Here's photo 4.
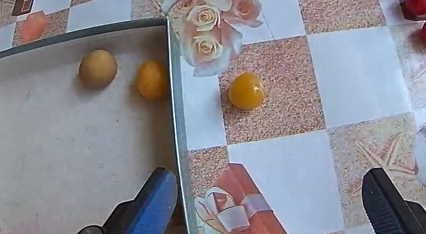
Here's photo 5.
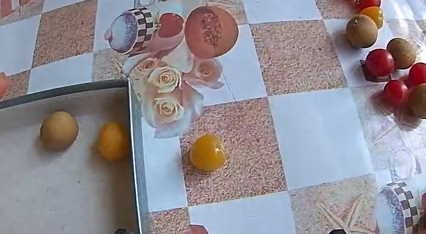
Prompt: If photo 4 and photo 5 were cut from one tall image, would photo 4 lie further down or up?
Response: down

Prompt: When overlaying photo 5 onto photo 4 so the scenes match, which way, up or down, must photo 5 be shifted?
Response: up

